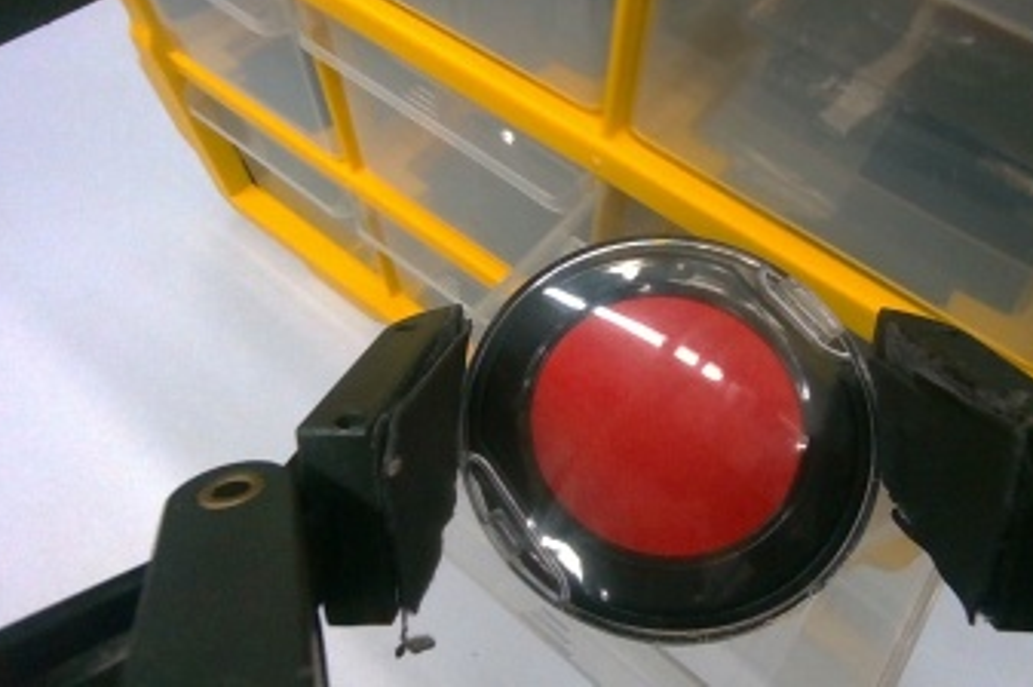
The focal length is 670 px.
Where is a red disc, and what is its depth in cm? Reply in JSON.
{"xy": [666, 427], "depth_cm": 8.2}
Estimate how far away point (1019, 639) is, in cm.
32.2
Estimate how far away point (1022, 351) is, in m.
0.14
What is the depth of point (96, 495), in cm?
31.9
